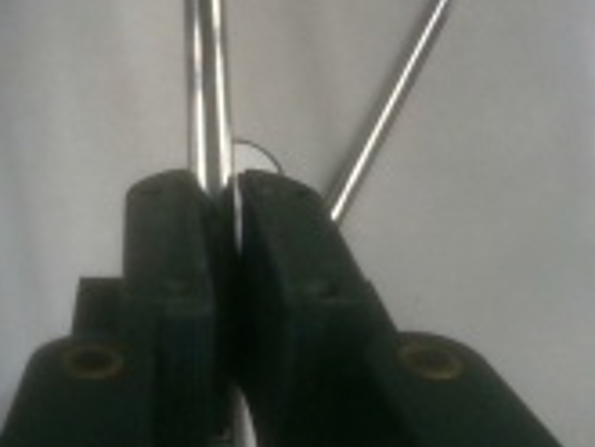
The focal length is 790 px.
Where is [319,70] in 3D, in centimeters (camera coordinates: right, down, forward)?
(0.5, -4.0, 20.5)

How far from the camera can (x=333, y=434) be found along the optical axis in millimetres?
76

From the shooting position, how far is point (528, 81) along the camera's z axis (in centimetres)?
22.5

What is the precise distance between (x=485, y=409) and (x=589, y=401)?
182mm

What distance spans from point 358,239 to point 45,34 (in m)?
0.095

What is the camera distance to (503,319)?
0.224 m

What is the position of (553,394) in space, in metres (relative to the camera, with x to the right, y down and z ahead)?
(0.067, 0.045, 0.229)

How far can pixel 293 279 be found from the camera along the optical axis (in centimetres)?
7.5

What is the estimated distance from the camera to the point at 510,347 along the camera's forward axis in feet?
0.737

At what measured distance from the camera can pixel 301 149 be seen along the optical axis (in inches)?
8.02

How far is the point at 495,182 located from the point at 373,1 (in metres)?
0.058

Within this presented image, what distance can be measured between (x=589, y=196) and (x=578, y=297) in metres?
0.028

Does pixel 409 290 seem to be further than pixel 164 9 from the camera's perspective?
Yes

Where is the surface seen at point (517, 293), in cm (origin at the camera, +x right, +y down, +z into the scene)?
(5.7, 1.8, 22.5)

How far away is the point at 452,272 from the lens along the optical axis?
21.9 centimetres

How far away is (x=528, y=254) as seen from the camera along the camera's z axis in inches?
8.89

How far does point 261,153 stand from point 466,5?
7.0 cm

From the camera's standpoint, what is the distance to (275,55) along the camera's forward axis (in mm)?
201
